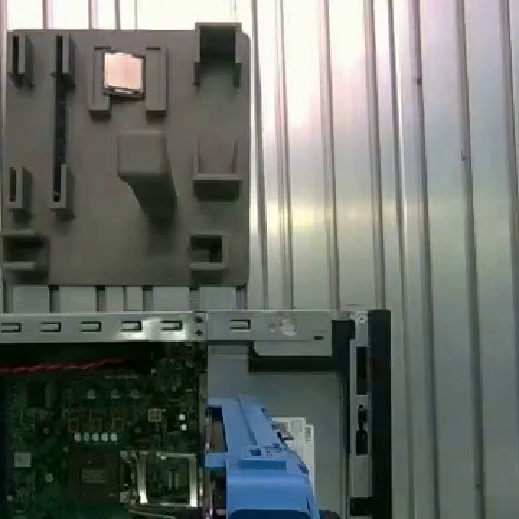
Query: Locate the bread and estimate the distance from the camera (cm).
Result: Bread not visible.
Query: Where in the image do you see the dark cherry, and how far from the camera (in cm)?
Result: No dark cherry in view.
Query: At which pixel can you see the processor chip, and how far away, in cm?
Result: (123, 72), 47.5 centimeters
